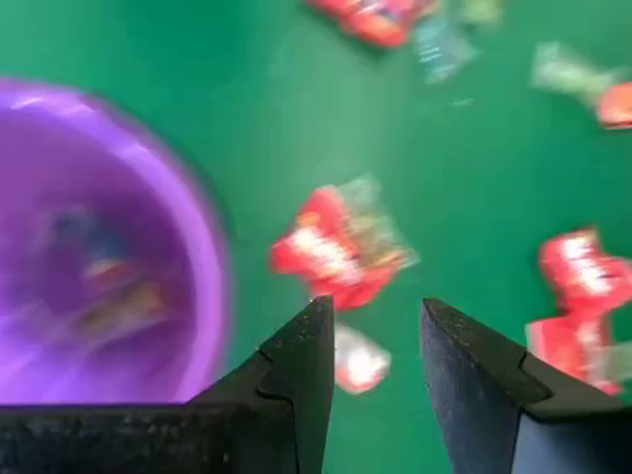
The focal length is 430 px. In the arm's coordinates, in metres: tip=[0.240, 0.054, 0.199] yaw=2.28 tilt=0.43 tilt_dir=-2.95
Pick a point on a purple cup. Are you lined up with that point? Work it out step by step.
Purple cup: pixel (28, 152)
Spot straight below the gripper: (295, 274)
Error right in the picture ≈ -0.131 m
Error up in the picture ≈ 0.062 m
Picture right, in the arm's axes = (cos(yaw), sin(yaw)) = (cos(2.28), sin(2.28)) = (-0.651, 0.759)
Picture up, in the arm's axes = (-sin(yaw), cos(yaw)) = (-0.759, -0.651)
Move = error right × picture right + error up × picture up = -0.131 × (-0.651, 0.759) + 0.062 × (-0.759, -0.651) = (0.038, -0.140) m
Target = tip + move = (0.240, 0.054) + (0.038, -0.140) = (0.278, -0.086) m
Length of the move = √(0.038² + (-0.140)²) = 0.145 m
Lined up (within 0.02 m)? 0.145 ≥ 0.02, so no
